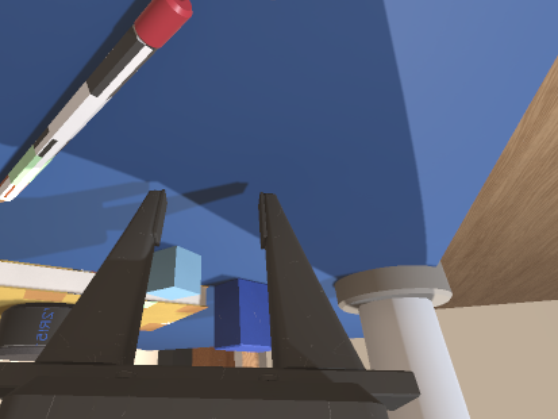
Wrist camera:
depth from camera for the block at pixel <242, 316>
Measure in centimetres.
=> 27.5 centimeters
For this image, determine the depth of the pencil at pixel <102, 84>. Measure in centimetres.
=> 8.2 centimeters
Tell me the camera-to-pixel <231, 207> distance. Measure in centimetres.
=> 17.2 centimeters
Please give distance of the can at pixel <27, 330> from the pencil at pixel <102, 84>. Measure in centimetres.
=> 23.8 centimeters
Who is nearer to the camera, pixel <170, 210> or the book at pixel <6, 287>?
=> pixel <170, 210>
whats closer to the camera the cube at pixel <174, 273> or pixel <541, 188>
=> the cube at pixel <174, 273>
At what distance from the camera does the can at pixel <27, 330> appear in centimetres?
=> 23.6 centimeters
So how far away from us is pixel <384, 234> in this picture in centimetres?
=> 22.3 centimeters
